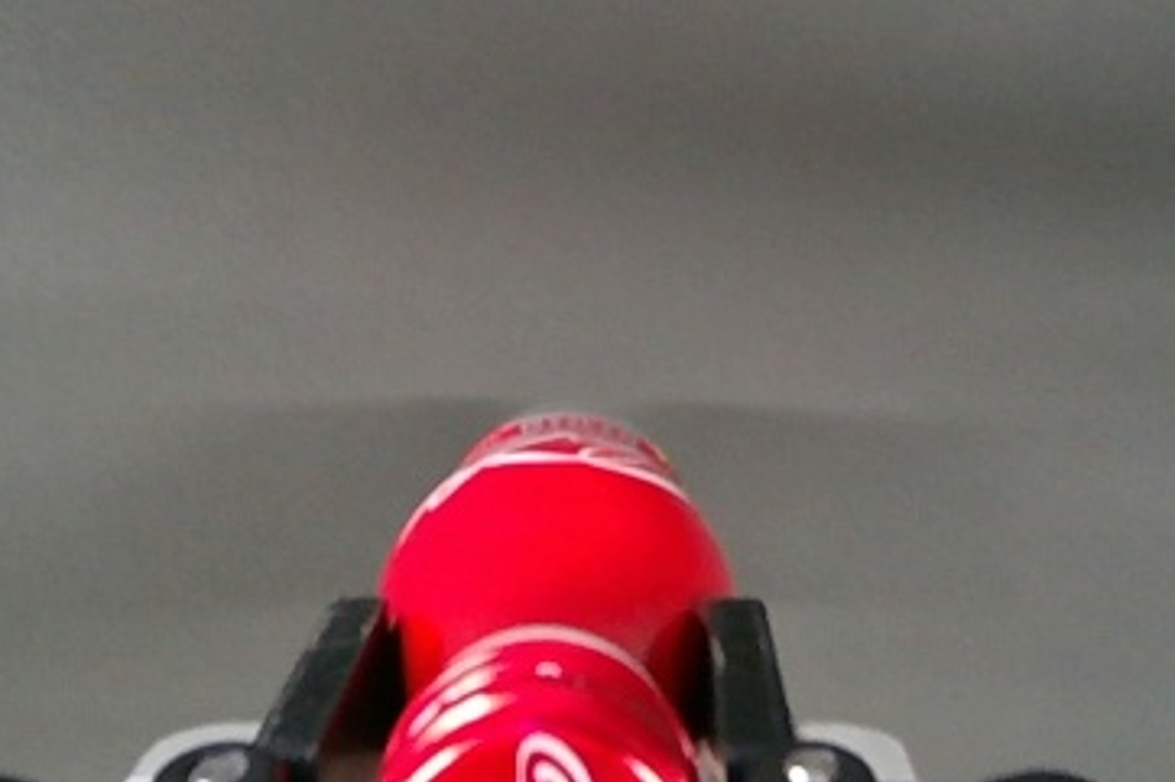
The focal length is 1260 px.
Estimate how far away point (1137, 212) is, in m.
0.350
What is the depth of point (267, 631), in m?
0.337
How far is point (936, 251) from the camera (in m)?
0.346
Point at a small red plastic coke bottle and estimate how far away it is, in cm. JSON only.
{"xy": [546, 582], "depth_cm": 14.4}
